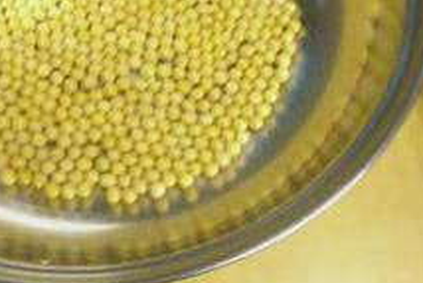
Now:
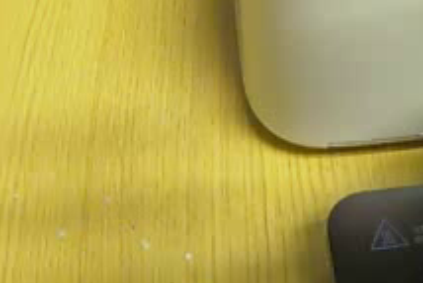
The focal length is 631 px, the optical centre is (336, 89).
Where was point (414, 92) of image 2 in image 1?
out of view
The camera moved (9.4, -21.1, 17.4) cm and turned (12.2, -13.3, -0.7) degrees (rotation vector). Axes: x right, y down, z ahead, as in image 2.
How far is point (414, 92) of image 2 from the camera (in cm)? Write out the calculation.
Same point in image 1: out of view, so can't triangulate
Depth by eye: about 26.0 cm
